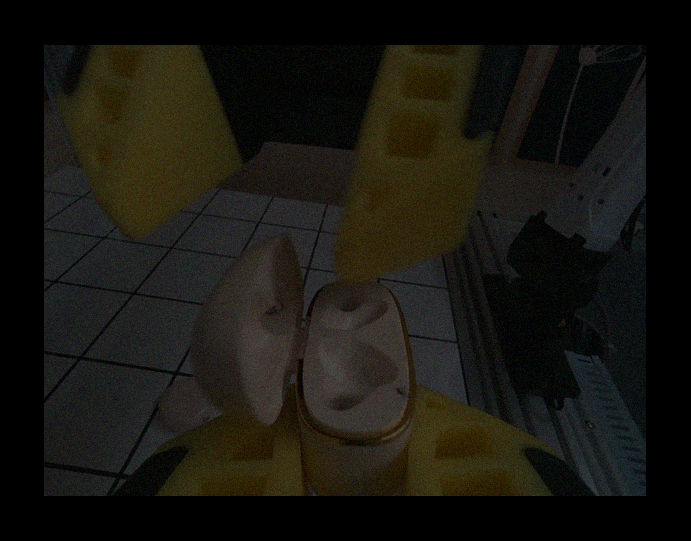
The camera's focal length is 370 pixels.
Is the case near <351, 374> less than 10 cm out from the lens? yes
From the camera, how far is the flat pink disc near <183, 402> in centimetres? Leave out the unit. 33
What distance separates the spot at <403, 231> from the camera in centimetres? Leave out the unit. 8
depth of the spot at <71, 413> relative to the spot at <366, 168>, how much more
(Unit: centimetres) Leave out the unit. 26
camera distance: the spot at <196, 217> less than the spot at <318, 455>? no
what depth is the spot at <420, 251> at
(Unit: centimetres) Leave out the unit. 9
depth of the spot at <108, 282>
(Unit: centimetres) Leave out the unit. 46
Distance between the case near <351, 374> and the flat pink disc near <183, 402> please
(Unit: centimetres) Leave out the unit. 31
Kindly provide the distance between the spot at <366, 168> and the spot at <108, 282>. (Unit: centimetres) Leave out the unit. 49
